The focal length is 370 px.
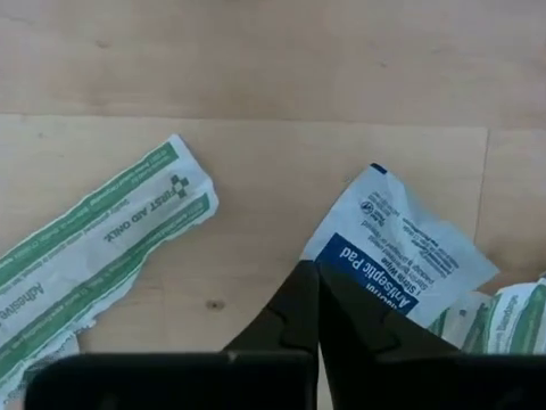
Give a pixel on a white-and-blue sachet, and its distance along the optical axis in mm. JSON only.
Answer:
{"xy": [412, 246], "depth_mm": 116}

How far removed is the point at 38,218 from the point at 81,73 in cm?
4.1

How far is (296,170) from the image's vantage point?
109 mm

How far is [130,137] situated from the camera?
10.2cm

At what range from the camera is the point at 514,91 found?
0.366 ft

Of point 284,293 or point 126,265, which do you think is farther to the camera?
point 126,265

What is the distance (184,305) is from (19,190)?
5.6 centimetres

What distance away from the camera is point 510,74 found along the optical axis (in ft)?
0.36

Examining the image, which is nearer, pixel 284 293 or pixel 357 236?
pixel 284 293

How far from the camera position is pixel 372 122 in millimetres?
109

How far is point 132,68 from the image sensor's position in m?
0.10

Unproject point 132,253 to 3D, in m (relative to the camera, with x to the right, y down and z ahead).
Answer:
(-0.040, 0.014, 0.105)

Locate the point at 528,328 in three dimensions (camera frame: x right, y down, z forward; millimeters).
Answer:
(84, 41, 119)

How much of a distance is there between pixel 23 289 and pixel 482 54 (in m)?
0.15

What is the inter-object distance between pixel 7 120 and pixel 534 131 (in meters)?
0.15

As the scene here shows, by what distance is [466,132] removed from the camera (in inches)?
4.43

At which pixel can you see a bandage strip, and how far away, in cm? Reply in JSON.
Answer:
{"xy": [72, 273], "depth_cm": 10.3}

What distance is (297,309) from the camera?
74 mm
